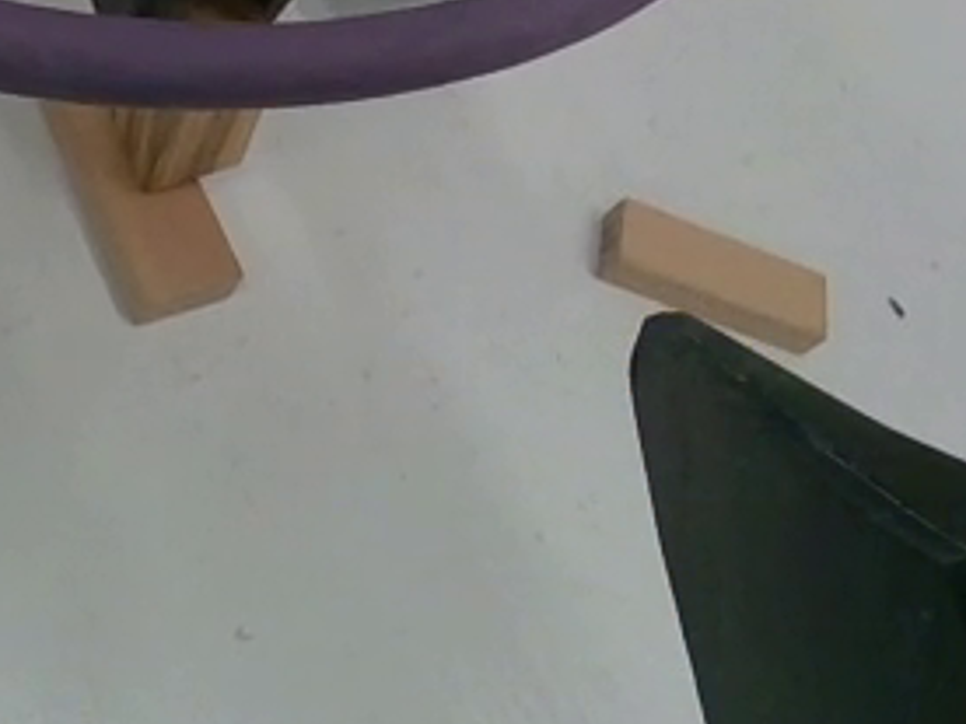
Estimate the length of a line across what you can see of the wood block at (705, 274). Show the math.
Real size ≈ 7.8 cm
Opposite edges: (602, 234), (827, 322)
Size in the image = √((827 - 602)² + (322 - 234)²) = 242 px
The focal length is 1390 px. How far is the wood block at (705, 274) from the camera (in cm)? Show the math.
Distance from the camera = focal length × real size / size in the image = 1390 × 7.8 / 242 = 44.8 cm
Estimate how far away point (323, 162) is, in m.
0.422
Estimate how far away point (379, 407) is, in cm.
38.5
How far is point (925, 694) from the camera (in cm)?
8.2
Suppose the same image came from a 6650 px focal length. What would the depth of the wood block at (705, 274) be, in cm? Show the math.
Distance from the camera = focal length × real size / size in the image = 6650 × 7.8 / 242 = 214.3 cm
